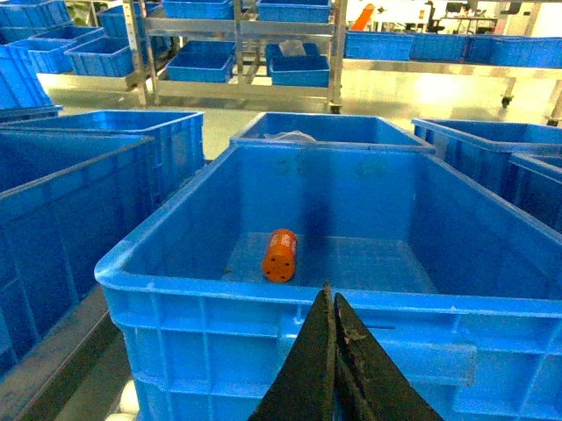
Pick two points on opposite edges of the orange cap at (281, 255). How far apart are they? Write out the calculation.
True span ≈ 4.1 cm
Edge pixels: (265, 254), (296, 257)
Span in pixels = sqrt((296 - 265)^2 + (257 - 254)^2) = 31 px
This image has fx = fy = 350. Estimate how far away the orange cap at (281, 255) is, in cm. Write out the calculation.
Distance = focal length * true span / span in pixels = 350 * 4.1 / 31 = 46.3 cm
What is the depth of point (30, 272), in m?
0.341
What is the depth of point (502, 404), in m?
0.213
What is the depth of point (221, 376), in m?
0.214
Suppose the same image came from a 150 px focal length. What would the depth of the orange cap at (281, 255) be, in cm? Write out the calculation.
Distance = focal length * true span / span in pixels = 150 * 4.1 / 31 = 19.8 cm
